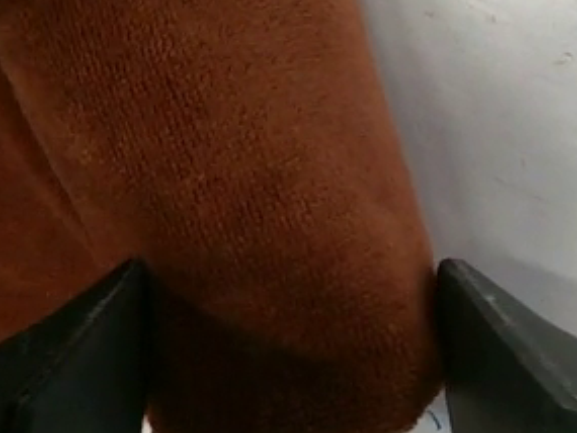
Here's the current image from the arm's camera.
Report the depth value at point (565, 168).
Approx. 6 in

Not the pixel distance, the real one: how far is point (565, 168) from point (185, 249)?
Approx. 3 in

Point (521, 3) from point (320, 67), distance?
Approx. 2 in

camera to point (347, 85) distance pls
Approx. 5 in

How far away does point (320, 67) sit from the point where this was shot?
Approx. 5 in

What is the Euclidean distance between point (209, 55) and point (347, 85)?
Approx. 1 in

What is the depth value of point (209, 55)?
Approx. 5 in

